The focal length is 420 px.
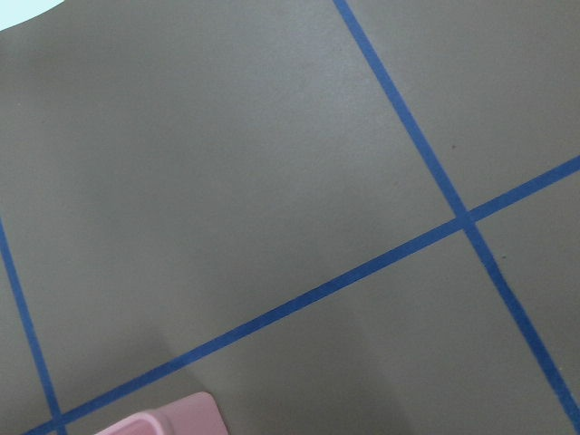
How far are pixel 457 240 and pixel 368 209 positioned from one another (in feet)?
0.244

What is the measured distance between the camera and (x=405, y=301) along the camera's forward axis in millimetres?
335

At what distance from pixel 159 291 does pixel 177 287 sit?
0.057 ft

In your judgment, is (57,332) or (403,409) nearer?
(403,409)

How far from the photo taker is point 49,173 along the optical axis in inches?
16.23

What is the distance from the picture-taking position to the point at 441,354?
1.063 feet

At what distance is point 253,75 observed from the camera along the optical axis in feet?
1.275

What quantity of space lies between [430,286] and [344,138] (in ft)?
0.469

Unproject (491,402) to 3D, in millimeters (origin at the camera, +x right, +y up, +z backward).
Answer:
(151, -140, -313)

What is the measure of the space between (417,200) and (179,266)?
0.213m

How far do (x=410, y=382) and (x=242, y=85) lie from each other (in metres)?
0.294

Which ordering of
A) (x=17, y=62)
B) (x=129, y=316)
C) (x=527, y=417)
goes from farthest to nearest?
(x=17, y=62) > (x=129, y=316) > (x=527, y=417)

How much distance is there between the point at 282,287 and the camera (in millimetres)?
354

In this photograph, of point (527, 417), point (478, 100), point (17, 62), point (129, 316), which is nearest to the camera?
point (527, 417)

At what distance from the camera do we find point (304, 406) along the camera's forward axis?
13.23 inches

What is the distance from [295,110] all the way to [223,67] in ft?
0.277

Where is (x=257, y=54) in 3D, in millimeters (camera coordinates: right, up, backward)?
(-30, 151, -391)

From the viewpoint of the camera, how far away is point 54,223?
40.2 cm

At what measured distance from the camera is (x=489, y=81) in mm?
350

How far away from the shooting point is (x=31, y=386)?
1.249 ft

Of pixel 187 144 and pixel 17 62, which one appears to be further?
pixel 17 62

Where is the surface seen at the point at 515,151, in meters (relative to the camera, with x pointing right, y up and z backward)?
(0.182, 0.052, -0.337)

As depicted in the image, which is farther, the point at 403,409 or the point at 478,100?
the point at 478,100
